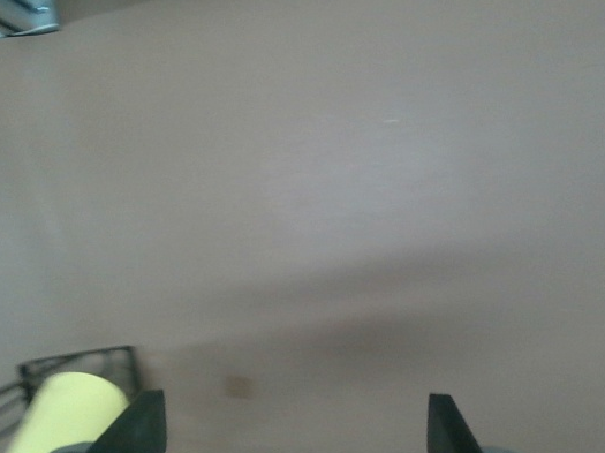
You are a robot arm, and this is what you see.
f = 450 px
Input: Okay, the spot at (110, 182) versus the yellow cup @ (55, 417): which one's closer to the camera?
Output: Looks like the yellow cup @ (55, 417).
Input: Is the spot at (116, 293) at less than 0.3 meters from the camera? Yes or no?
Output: no
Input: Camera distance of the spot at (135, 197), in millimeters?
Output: Estimated at 494 millimeters.
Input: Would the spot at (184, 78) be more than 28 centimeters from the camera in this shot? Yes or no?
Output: yes
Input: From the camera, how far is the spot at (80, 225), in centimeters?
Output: Roughly 50.4 centimeters.
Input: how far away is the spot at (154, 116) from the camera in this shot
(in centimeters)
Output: About 48.8 centimeters from the camera.
